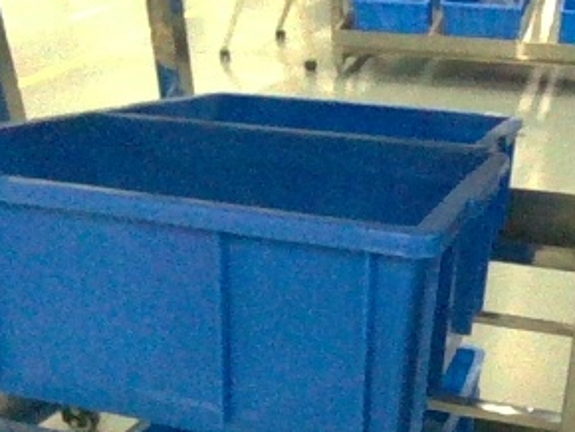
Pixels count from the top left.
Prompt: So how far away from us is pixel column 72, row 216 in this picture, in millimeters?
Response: 566 mm

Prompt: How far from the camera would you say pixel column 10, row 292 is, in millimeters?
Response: 608 mm

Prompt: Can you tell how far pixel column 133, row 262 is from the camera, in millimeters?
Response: 556 mm

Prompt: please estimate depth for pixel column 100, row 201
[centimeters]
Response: 54.3 cm

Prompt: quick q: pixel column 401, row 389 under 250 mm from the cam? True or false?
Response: False

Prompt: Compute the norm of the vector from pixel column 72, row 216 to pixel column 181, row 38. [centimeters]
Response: 74.4 cm

